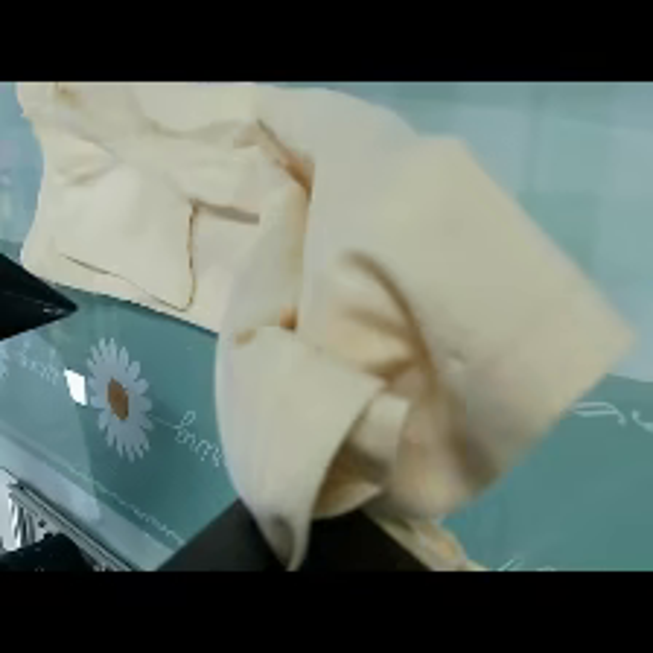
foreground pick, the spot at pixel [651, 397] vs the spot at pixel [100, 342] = The spot at pixel [651, 397]
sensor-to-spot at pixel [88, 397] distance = 68 cm
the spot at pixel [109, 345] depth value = 62 cm
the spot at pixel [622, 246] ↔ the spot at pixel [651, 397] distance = 7 cm
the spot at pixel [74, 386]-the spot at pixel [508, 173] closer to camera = The spot at pixel [508, 173]
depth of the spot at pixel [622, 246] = 29 cm
